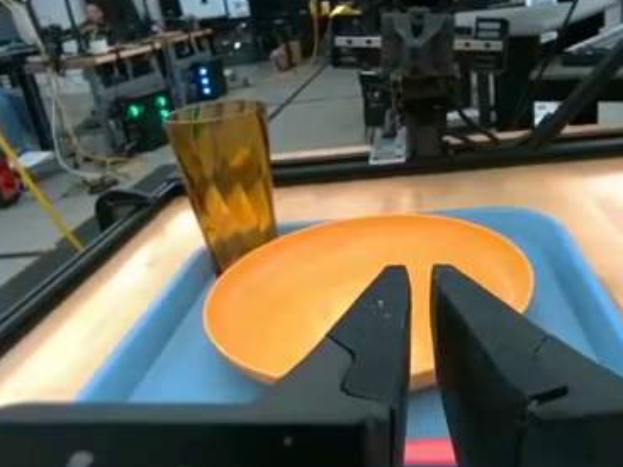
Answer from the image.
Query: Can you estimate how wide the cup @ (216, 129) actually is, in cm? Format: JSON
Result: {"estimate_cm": 8}
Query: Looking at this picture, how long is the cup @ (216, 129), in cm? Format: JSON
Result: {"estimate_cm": 15}
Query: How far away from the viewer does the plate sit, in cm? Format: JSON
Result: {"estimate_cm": 49}
